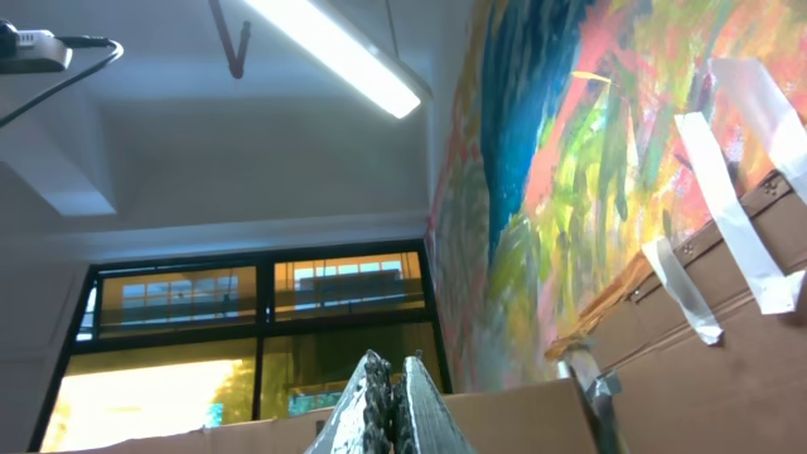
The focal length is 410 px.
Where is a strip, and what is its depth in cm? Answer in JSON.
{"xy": [774, 289], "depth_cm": 50.6}
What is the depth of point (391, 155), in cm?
324.6
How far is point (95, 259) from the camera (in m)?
3.512
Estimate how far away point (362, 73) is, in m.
1.540
